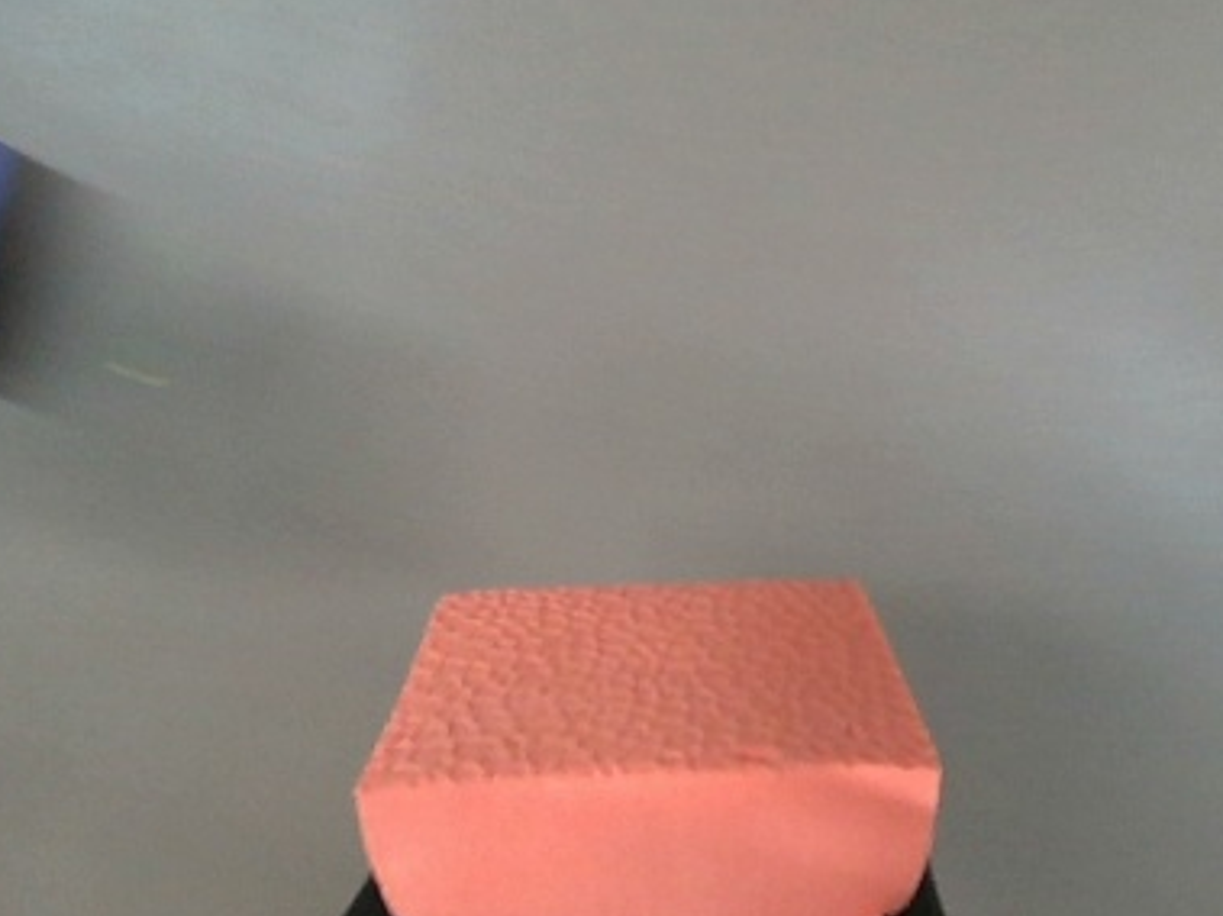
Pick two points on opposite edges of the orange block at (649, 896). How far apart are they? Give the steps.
True span ≈ 5.3 cm
Edges: (388, 896), (908, 896)
Apparent span = 908 - 388 = 520 px
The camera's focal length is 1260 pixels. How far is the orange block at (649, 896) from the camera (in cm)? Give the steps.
Depth = focal length × true span / apparent span = 1260 × 5.3 / 520 = 12.8 cm
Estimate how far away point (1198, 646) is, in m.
0.37
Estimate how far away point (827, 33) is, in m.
0.33
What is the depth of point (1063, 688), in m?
0.37
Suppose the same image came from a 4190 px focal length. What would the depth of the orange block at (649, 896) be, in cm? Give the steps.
Depth = focal length × true span / apparent span = 4190 × 5.3 / 520 = 42.7 cm
